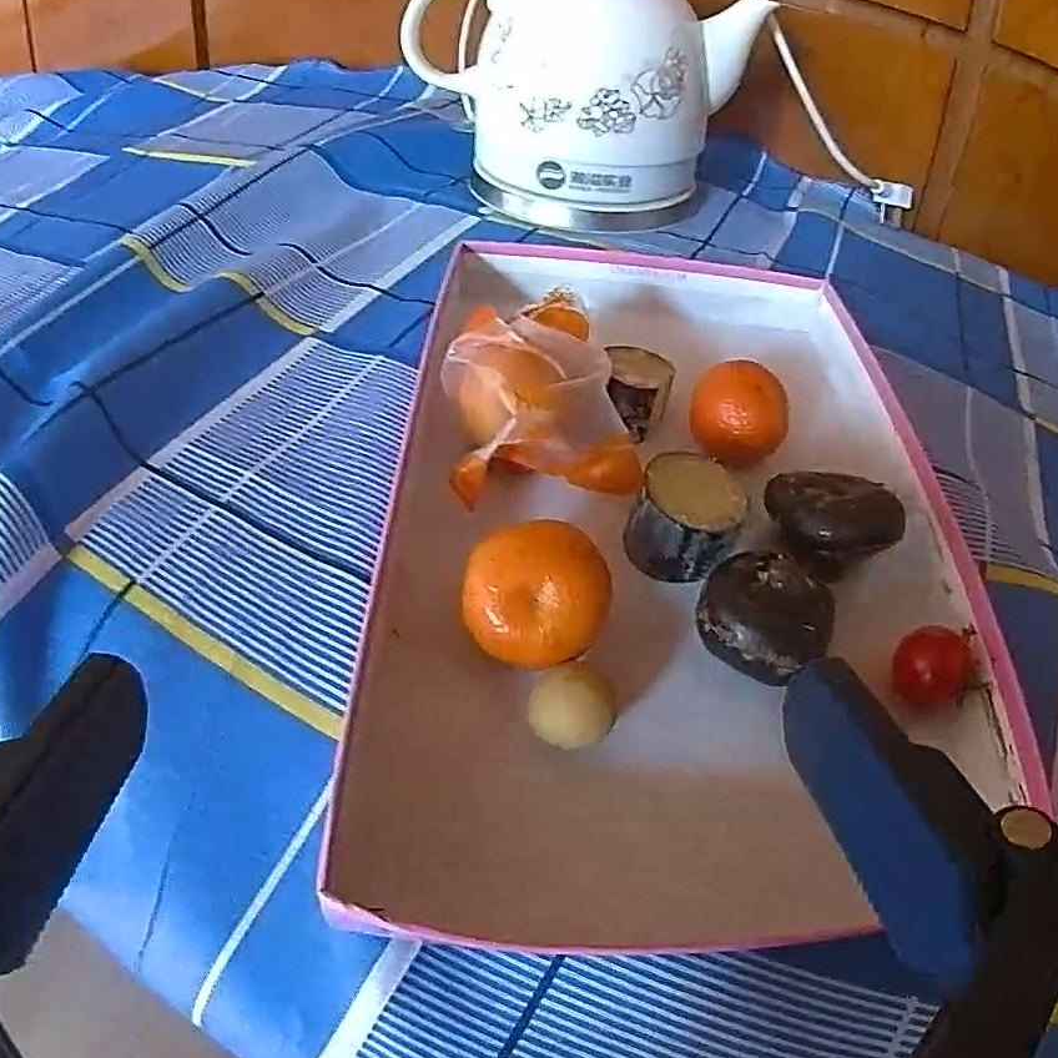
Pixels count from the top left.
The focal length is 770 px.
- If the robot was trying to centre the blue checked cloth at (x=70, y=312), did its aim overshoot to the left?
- no
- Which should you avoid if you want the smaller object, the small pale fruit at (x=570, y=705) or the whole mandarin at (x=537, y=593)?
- the whole mandarin
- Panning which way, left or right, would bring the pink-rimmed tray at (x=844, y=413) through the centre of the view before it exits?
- right
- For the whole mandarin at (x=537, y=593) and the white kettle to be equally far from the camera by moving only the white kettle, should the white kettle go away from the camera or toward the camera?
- toward the camera
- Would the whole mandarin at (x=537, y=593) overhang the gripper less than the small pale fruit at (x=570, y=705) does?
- no
